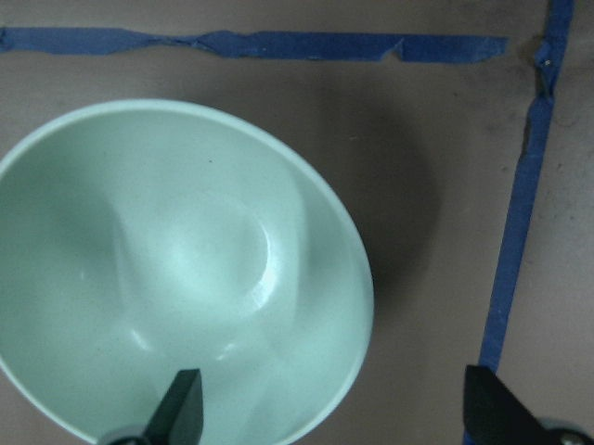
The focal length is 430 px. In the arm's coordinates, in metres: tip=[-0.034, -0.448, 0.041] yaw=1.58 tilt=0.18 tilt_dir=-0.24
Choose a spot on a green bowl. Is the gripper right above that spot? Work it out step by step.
Green bowl: pixel (172, 240)
Going straight down, the gripper lands at: (331, 380)
Offset right in the image ≈ -0.069 m
Offset up in the image ≈ 0.043 m
Image right, in the arm's axes = (cos(yaw), sin(yaw)) = (cos(1.58), sin(1.58)) = (-0.009, 1.000)
Image up, in the arm's axes = (-sin(yaw), cos(yaw)) = (-1.000, -0.009)
Move = offset right × image right + offset up × image up = -0.069 × (-0.009, 1.000) + 0.043 × (-1.000, -0.009) = (-0.042, -0.069) m
Target = tip + move = (-0.034, -0.448) + (-0.042, -0.069) = (-0.076, -0.517) m
Length of the move = √((-0.042)² + (-0.069)²) = 0.081 m
Lined up (within 0.02 m)? 0.081 ≥ 0.02, so no
